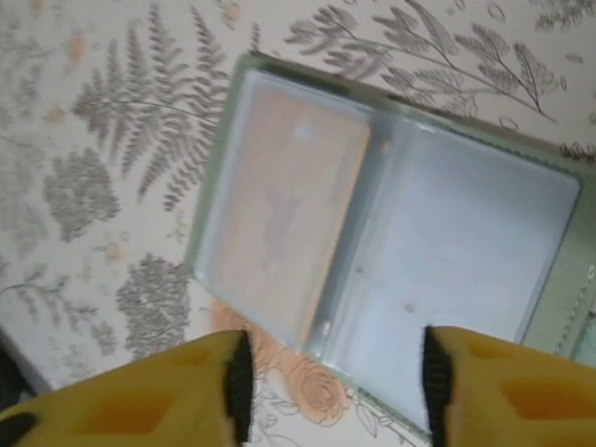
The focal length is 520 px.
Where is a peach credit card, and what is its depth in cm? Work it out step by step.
Pixel: (299, 148)
Edges: (250, 311), (315, 103)
Apparent size = √((315 − 250)² + (311 − 103)²) = 218 px
Actual size ≈ 8.6 cm
Distance = focal length × actual size ÷ apparent size = 520 × 8.6 ÷ 218 = 20.5 cm
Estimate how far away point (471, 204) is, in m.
0.17
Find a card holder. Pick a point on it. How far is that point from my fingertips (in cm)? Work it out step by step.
Where the fingertips would meet: pixel (339, 351), depth ≈ 9.3 cm
Card holder: pixel (365, 220), depth ≈ 18.5 cm
Ahead = object depth − fingertip depth = 18.5 − 9.3 = 9.2 cm
Right of the fingertips ≈ 1.0 cm
Down from the fingertips ≈ -1.2 cm
Distance = √(ahead² + right² + down²) = √(9.2² + 1.0² + (-1.2)²) = 9.3 cm
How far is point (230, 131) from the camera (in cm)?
21.4
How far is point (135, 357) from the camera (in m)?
0.27
